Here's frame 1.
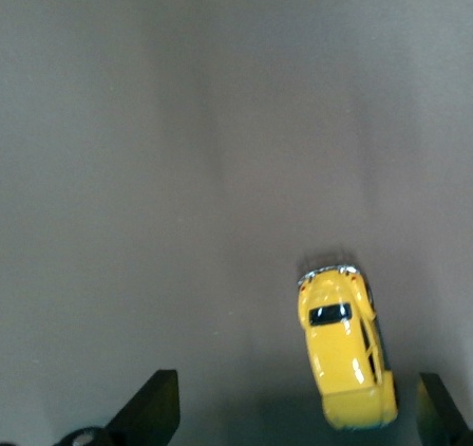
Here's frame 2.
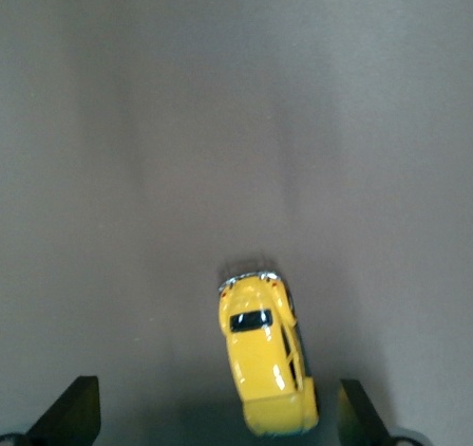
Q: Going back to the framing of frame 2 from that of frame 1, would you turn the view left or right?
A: right
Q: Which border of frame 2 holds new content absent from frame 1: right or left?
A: right
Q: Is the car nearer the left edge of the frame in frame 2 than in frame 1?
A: yes
